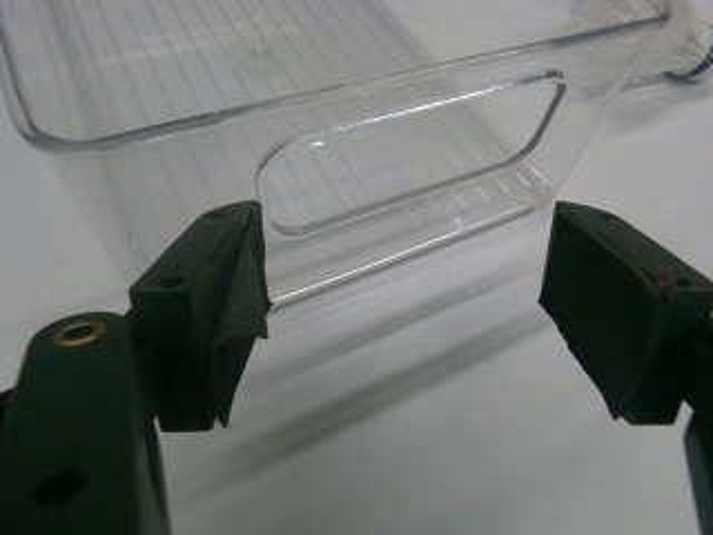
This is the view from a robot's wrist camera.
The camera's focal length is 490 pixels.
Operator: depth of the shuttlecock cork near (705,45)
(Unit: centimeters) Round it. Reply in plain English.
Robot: The z-distance from the camera to the shuttlecock cork near (705,45) is 23 centimeters.
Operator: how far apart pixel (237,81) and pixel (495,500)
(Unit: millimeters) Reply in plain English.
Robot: Pixel (495,500) lies at a distance from pixel (237,81) of about 192 millimeters.
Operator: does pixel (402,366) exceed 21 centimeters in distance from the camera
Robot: No
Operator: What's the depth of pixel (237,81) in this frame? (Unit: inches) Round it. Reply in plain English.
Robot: From where the picture was taken, pixel (237,81) is about 8 inches away.
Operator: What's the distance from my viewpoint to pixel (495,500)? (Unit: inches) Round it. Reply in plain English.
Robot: The range from the camera to pixel (495,500) is 5 inches.
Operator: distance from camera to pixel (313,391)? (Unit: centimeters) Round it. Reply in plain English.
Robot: From the viewpoint of this photo, pixel (313,391) is 14 centimeters away.
